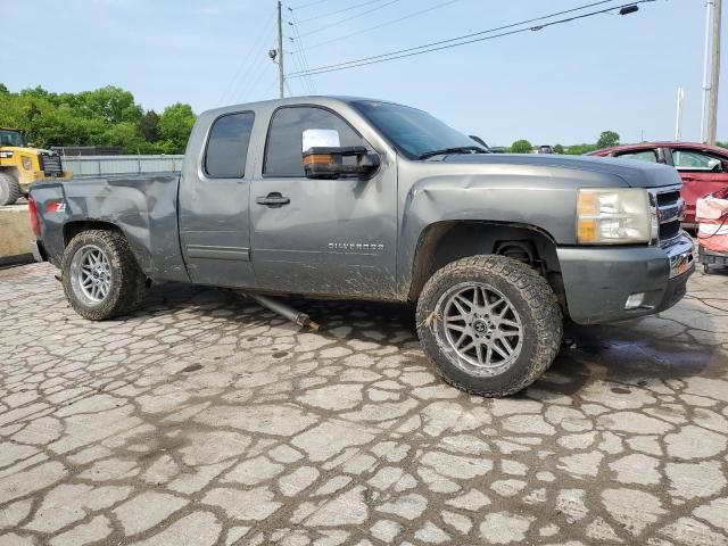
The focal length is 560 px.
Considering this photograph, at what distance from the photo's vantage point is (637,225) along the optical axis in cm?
291

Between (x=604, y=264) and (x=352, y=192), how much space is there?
1.56 meters

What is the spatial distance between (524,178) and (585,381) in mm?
1326

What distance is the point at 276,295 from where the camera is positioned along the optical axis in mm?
4473

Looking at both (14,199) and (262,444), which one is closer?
(262,444)

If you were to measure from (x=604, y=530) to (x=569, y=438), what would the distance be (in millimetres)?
698

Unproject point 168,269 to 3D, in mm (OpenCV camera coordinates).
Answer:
(-1603, -33, 4602)

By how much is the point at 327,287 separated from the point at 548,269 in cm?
146

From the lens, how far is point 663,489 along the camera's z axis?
2.28 m

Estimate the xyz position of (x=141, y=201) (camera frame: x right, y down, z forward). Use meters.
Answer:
(-1.85, -0.59, 4.66)

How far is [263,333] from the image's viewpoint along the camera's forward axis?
15.1 feet

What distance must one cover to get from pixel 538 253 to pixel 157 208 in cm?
301

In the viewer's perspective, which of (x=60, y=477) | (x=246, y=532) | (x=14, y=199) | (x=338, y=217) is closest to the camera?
(x=246, y=532)

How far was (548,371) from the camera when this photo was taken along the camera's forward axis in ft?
11.8

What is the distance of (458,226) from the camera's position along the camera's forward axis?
3.47 meters

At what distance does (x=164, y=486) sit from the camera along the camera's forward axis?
244cm

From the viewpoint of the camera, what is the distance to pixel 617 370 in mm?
3576

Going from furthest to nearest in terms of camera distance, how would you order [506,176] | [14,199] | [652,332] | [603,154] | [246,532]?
[14,199] > [603,154] > [652,332] > [506,176] > [246,532]

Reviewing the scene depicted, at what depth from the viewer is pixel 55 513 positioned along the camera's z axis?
2.28m

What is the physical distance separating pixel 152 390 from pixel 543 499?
2.41 metres

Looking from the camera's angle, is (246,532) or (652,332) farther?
(652,332)

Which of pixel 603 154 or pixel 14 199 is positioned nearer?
pixel 603 154

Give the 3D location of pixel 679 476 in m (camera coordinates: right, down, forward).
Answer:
(1.34, 0.86, 2.37)
